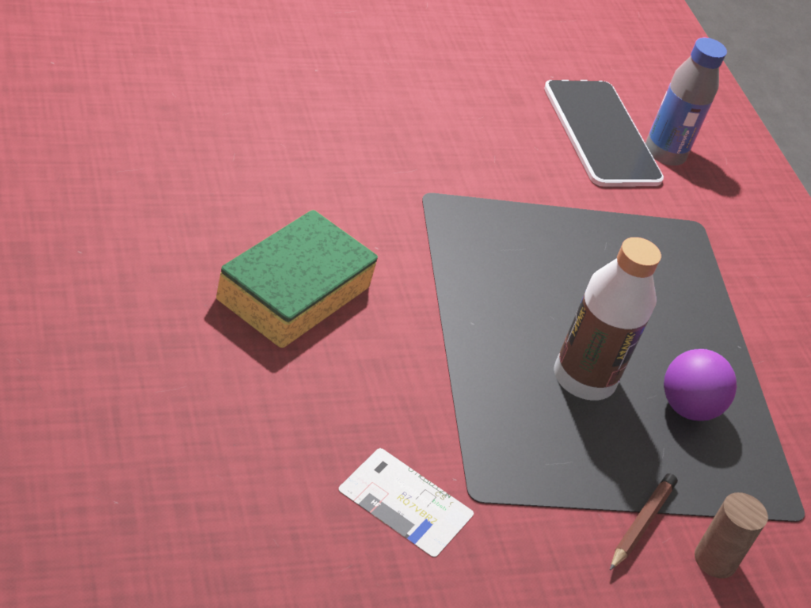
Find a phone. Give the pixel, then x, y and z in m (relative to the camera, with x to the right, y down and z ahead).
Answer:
[603, 134], at (0.191, -0.164, 1.416)

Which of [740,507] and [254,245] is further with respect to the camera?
[254,245]

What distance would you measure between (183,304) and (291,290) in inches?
3.42

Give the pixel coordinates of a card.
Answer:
(406, 502)

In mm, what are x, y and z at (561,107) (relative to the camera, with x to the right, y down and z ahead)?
(152, -192, 1432)

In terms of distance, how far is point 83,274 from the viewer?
1.14 m

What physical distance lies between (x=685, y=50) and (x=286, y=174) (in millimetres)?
524

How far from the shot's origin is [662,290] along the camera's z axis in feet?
4.20

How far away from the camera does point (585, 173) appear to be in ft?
4.52

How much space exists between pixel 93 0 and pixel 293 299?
45.3cm

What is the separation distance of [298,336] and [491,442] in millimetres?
171

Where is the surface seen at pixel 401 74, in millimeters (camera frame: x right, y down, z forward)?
(-3, -223, 1427)

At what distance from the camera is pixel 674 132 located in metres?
1.39

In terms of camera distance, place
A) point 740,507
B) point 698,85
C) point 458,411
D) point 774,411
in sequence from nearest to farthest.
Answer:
point 740,507, point 458,411, point 774,411, point 698,85

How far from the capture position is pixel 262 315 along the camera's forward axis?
1.12 meters

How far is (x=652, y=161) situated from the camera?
1.40 m

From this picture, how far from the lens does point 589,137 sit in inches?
55.40

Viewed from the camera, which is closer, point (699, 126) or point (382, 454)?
point (382, 454)

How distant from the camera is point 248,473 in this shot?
104.0 cm
